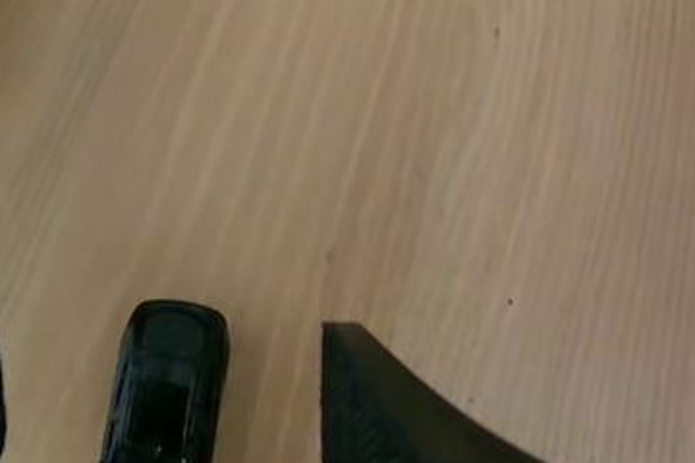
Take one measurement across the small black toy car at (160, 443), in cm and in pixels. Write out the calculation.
Physical size ≈ 2.7 cm
Edge pixels: (105, 435), (214, 452)
Size in pixels = √((214 − 105)² + (452 − 435)²) = 110 px
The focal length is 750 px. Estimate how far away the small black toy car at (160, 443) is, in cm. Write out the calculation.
Distance = focal length × physical size / size in pixels = 750 × 2.7 / 110 = 18.4 cm
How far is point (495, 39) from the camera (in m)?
0.24
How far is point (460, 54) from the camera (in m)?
0.24
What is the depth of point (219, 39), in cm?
23.9
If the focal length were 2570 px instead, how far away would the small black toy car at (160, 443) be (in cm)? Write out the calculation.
Distance = focal length × physical size / size in pixels = 2570 × 2.7 / 110 = 63.1 cm
